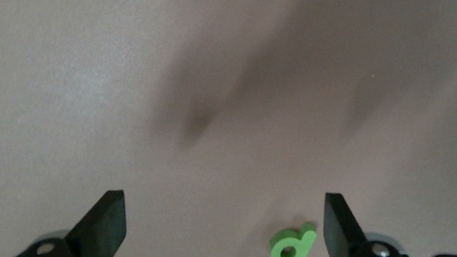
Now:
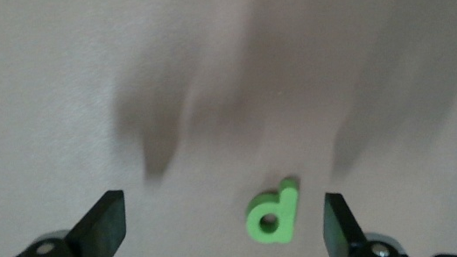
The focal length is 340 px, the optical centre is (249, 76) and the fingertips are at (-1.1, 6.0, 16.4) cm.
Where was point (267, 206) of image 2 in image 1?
[290, 240]
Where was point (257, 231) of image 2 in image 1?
out of view
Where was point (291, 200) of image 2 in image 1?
[310, 240]
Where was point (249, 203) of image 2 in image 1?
[274, 235]
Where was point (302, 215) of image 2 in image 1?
[311, 251]
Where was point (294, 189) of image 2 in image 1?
[314, 232]
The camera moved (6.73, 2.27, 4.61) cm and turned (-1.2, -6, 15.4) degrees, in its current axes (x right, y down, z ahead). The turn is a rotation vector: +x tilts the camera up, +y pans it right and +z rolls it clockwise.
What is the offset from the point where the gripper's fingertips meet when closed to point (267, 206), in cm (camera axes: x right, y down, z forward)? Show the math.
In image 1: (290, 240)
Lens distortion: small
Corrected for the turn = (290, 240) rotated by (1.2, 6, -15.4) degrees = (368, 214)
Disparity in x = 368 - 267 = 101 px
Pixels from centre = 368 - 249 = 119 px
Depth = (focal length * move right - pixels from centre * move ahead) / disparity = (340 * 6.73 - 119 * 4.61) / 101 = (2288.2 - 548.59) / 101 = 1739.61 / 101 = 17.2 cm
Right of the camera = (x - centre x) * depth / focal length = (267 - 249) * 17.2 / 340 = 0.9 cm
Down from the camera = (y - centre y) * depth / focal length = (206 - 76) * 17.2 / 340 = 6.6 cm
From the fingertips = (right, down, depth) - fingertips = (0.9, 6.6, 17.2) - (-1.1, 6.0, 16.4) = (2.0, 0.6, 0.8) cm
If I closed now, would that point be between the fingertips? maybe
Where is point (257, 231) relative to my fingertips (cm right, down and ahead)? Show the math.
In image 1: out of view, so can't triangulate
Estimated depth: about 17.3 cm
Right of the camera = (x - centre x) * depth / focal length = (257 - 249) * 17.3 / 340 = 0.4 cm
Down from the camera = (y - centre y) * depth / focal length = (231 - 76) * 17.3 / 340 = 7.9 cm
From the fingertips = (right, down, depth) - fingertips = (0.4, 7.9, 17.3) - (-1.1, 6.0, 16.4) = (1.5, 1.9, 0.9) cm
If I closed now, would that point be between the fingertips? no
